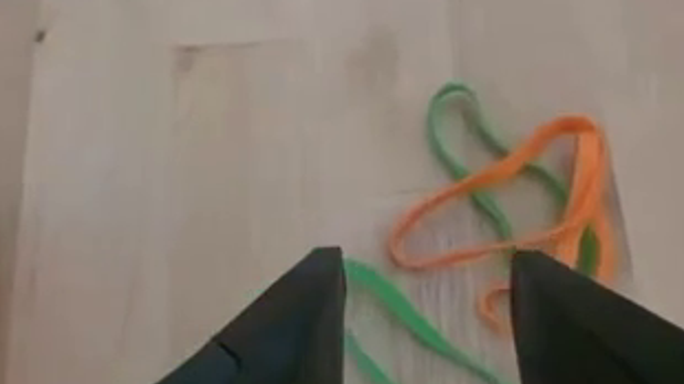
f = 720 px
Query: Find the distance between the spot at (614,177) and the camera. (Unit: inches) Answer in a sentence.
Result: Along the camera's viewing axis, the spot at (614,177) is 9.0 in out.
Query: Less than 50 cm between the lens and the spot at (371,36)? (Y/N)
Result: Y.
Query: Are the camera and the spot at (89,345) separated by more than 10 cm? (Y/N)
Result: Y.
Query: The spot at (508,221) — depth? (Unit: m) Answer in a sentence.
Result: The range from the camera to the spot at (508,221) is 0.223 m.
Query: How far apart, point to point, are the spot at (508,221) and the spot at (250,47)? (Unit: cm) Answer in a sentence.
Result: The Euclidean distance from the spot at (508,221) to the spot at (250,47) measures 10.3 cm.
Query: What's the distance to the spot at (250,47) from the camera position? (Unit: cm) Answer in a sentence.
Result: From the viewpoint of this photo, the spot at (250,47) is 24.0 cm away.
